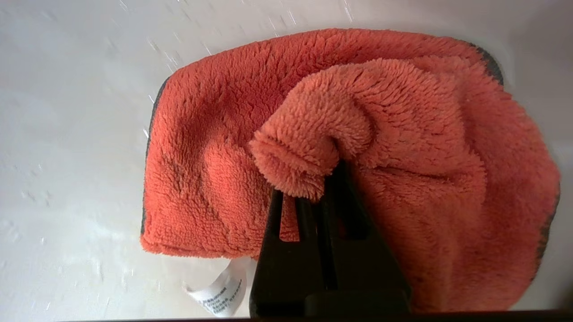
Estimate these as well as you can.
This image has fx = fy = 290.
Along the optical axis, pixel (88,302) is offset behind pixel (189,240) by 3.4 cm.
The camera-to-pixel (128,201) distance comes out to 15.2 cm.
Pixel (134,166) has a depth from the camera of 14.7 cm.
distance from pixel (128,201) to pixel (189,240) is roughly 4.8 cm
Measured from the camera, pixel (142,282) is 16.1 cm away.
